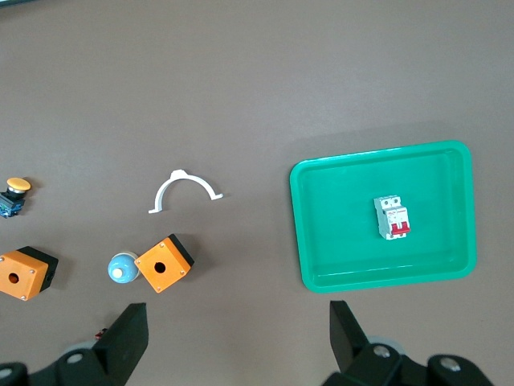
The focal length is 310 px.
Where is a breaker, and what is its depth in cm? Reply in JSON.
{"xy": [391, 213], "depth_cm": 54.4}
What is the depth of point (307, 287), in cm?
61.0
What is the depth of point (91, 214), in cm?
64.3
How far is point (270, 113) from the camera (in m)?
0.595
